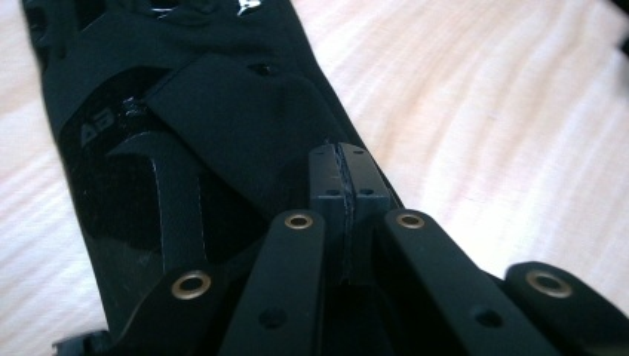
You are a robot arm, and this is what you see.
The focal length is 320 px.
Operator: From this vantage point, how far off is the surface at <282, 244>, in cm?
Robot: 6.8 centimeters
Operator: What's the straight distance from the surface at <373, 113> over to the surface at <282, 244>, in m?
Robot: 0.080 meters
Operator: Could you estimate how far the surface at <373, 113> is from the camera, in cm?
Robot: 13.0 centimeters
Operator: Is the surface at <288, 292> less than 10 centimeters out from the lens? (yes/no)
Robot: yes
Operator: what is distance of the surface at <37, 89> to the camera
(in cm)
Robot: 10.6 centimeters
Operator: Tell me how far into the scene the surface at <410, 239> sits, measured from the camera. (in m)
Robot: 0.069 meters
